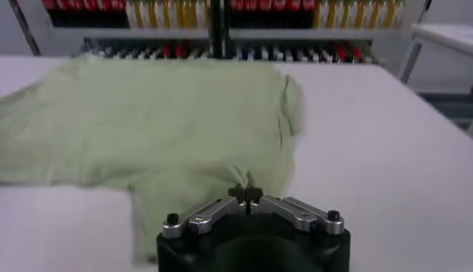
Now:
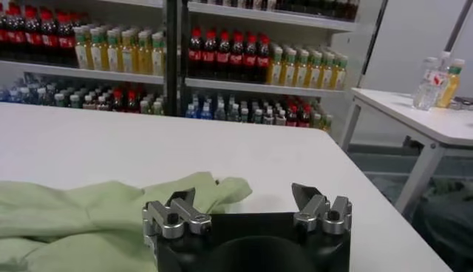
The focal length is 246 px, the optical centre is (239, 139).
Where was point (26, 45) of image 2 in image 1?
[84, 11]
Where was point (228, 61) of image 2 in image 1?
[272, 8]
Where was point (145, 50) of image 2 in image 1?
[189, 4]
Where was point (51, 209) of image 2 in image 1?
[147, 132]
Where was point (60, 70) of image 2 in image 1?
[115, 32]
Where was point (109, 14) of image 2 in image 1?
out of view
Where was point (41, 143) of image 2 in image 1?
[123, 87]
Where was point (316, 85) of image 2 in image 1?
[369, 25]
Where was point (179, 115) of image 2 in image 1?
hidden
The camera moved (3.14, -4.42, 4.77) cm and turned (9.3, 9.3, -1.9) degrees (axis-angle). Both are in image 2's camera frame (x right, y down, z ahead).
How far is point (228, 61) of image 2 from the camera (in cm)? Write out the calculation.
Same point in image 1: (272, 8)
Lens distortion: small
Without the rotation = (272, 8) rotated by (-9.3, -9.3, 1.9) degrees = (234, 57)
Parallax in x = 234 - 228 = 6 px, too small to triangulate
Depth: about 128.3 cm
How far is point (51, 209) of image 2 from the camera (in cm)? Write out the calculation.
Same point in image 1: (147, 132)
Lens distortion: small
Without the rotation = (147, 132) rotated by (-9.3, -9.3, 1.9) degrees = (97, 169)
Parallax in x = 97 - 51 = 46 px
Pixels from centre = 97 - 239 = -142 px
Depth = (focal length * move right - pixels from centre * move ahead) / parallax = (246 * 3.14 - (-142) * 4.77) / 46 = (772.44 - (-677.34)) / 46 = 1449.78 / 46 = 31.5 cm
